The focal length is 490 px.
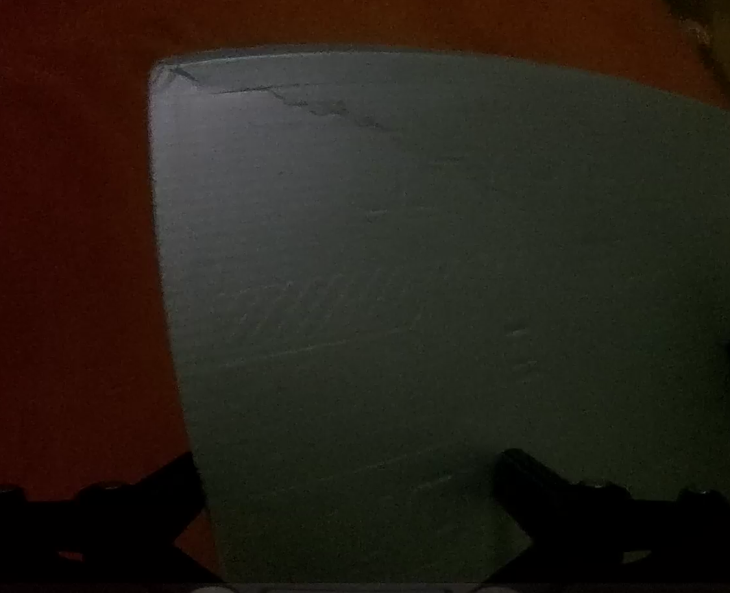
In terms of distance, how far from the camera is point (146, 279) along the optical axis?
1.126ft

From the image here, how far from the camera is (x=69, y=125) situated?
382 millimetres

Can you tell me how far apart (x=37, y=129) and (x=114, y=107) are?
84mm

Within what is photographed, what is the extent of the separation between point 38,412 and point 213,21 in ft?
1.45

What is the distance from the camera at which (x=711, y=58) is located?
699 mm

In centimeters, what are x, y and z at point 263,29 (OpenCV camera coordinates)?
(-11.1, -30.2, 47.1)

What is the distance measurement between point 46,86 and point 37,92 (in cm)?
1.1

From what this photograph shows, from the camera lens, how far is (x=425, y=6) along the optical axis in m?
0.54

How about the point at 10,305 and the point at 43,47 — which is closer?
the point at 10,305

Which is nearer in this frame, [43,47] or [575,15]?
[43,47]

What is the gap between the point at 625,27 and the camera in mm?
649

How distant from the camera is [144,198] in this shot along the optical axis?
0.37 m

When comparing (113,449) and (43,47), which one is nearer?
(113,449)

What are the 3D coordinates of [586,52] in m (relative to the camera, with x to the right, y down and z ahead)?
(0.321, -0.362, 0.582)

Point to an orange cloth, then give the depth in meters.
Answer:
[3,217], 0.336 meters

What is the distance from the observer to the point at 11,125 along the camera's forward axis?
37.0 centimetres

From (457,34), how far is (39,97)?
489 millimetres

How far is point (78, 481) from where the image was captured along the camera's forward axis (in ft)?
0.91
